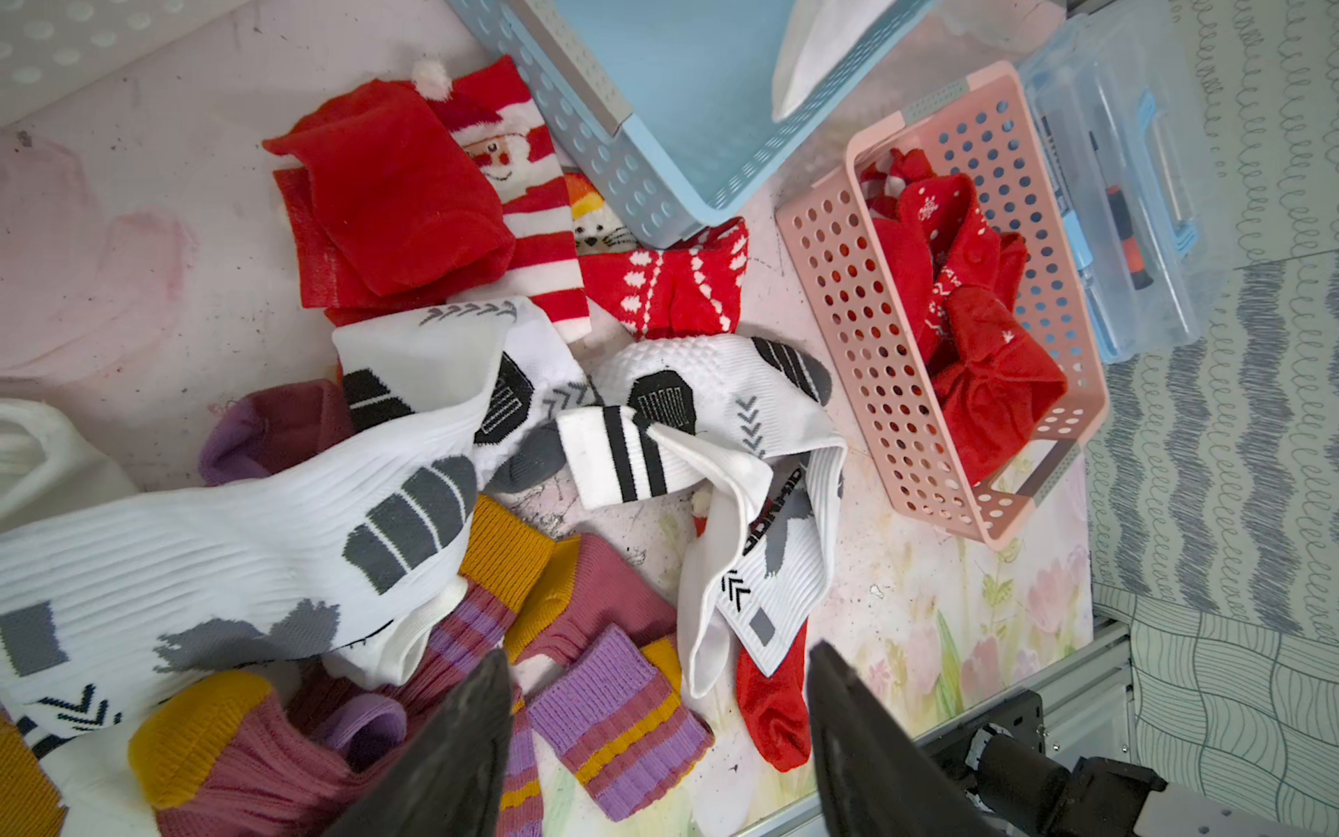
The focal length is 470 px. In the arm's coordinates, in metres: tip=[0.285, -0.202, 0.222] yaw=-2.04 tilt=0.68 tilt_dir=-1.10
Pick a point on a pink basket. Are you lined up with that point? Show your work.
Pink basket: at (853, 326)
Spot straight below the gripper: (514, 521)
Offset right in the picture ≈ 0.236 m
Offset up in the picture ≈ 0.122 m
Picture right, in the arm's axes = (cos(yaw), sin(yaw)) = (cos(-2.04), sin(-2.04)) = (-0.452, -0.892)
Picture up, in the arm's axes = (-sin(yaw), cos(yaw)) = (0.892, -0.452)
Move = offset right × picture right + offset up × picture up = 0.236 × (-0.452, -0.892) + 0.122 × (0.892, -0.452) = (0.002, -0.266) m
Goal = tip + move = (0.285, -0.202) + (0.002, -0.266) = (0.287, -0.468) m
Distance to move = √(0.002² + (-0.266)²) = 0.266 m
Lined up (within 0.02 m)? 0.266 ≥ 0.02, so no
